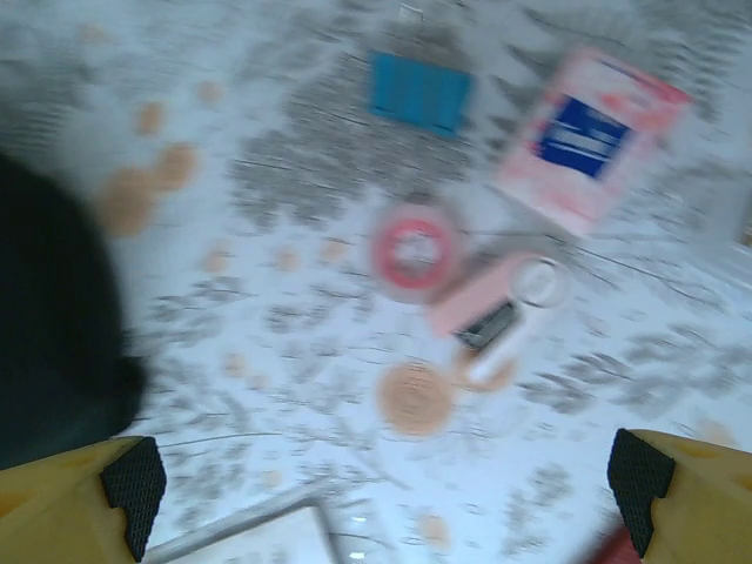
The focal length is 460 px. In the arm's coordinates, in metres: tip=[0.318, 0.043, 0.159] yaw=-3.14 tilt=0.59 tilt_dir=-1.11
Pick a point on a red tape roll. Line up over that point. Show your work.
Red tape roll: at (414, 250)
Going straight down, the gripper lands at: (463, 374)
Gap right in the picture ≈ -0.023 m
Gap up in the picture ≈ 0.064 m
Picture right, in the arm's axes = (cos(yaw), sin(yaw)) = (cos(-3.14), sin(-3.14)) = (-1.000, -0.002)
Picture up, in the arm's axes = (-sin(yaw), cos(yaw)) = (0.002, -1.000)
Move = gap right × picture right + gap up × picture up = -0.023 × (-1.000, -0.002) + 0.064 × (0.002, -1.000) = (0.023, -0.064) m
Target = tip + move = (0.318, 0.043) + (0.023, -0.064) = (0.341, -0.021) m
Length of the move = √(0.023² + (-0.064)²) = 0.068 m
Lined up before moving (within 0.02 m)? 0.068 ≥ 0.02, so no
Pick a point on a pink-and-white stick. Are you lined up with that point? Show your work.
Pink-and-white stick: at (499, 308)
Going straight down, the gripper lands at: (463, 374)
Gap right in the picture ≈ 0.020 m
Gap up in the picture ≈ 0.032 m
Picture right, in the arm's axes = (cos(yaw), sin(yaw)) = (cos(-3.14), sin(-3.14)) = (-1.000, -0.002)
Picture up, in the arm's axes = (-sin(yaw), cos(yaw)) = (0.002, -1.000)
Move = gap right × picture right + gap up × picture up = 0.020 × (-1.000, -0.002) + 0.032 × (0.002, -1.000) = (-0.020, -0.032) m
Target = tip + move = (0.318, 0.043) + (-0.020, -0.032) = (0.298, 0.011) m
Length of the move = √((-0.020)² + (-0.032)²) = 0.038 m
Lined up (within 0.02 m)? 0.038 ≥ 0.02, so no
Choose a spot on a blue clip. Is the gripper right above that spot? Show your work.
Blue clip: at (420, 93)
Going straight down, the gripper lands at: (463, 374)
Gap right in the picture ≈ -0.015 m
Gap up in the picture ≈ 0.141 m
Picture right, in the arm's axes = (cos(yaw), sin(yaw)) = (cos(-3.14), sin(-3.14)) = (-1.000, -0.002)
Picture up, in the arm's axes = (-sin(yaw), cos(yaw)) = (0.002, -1.000)
Move = gap right × picture right + gap up × picture up = -0.015 × (-1.000, -0.002) + 0.141 × (0.002, -1.000) = (0.015, -0.141) m
Target = tip + move = (0.318, 0.043) + (0.015, -0.141) = (0.333, -0.098) m
Length of the move = √(0.015² + (-0.141)²) = 0.142 m
Lined up (within 0.02 m)? 0.142 ≥ 0.02, so no
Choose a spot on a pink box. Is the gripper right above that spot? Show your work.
Pink box: at (591, 138)
Going straight down, the gripper lands at: (463, 374)
Gap right in the picture ≈ 0.061 m
Gap up in the picture ≈ 0.104 m
Picture right, in the arm's axes = (cos(yaw), sin(yaw)) = (cos(-3.14), sin(-3.14)) = (-1.000, -0.002)
Picture up, in the arm's axes = (-sin(yaw), cos(yaw)) = (0.002, -1.000)
Move = gap right × picture right + gap up × picture up = 0.061 × (-1.000, -0.002) + 0.104 × (0.002, -1.000) = (-0.061, -0.104) m
Target = tip + move = (0.318, 0.043) + (-0.061, -0.104) = (0.257, -0.061) m
Length of the move = √((-0.061)² + (-0.104)²) = 0.121 m
Lined up (within 0.02 m)? 0.121 ≥ 0.02, so no
